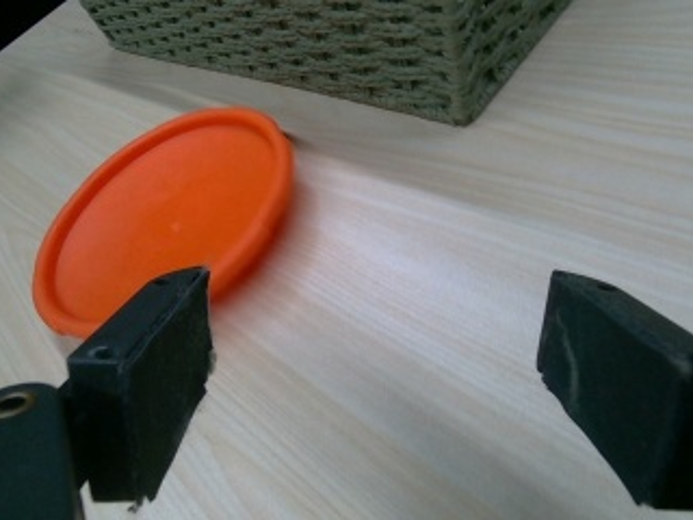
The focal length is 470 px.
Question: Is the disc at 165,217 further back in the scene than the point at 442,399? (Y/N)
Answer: Y

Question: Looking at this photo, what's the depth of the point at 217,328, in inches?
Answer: 8.2

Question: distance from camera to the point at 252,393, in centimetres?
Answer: 18.4

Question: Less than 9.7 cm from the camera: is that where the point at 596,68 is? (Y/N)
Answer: N

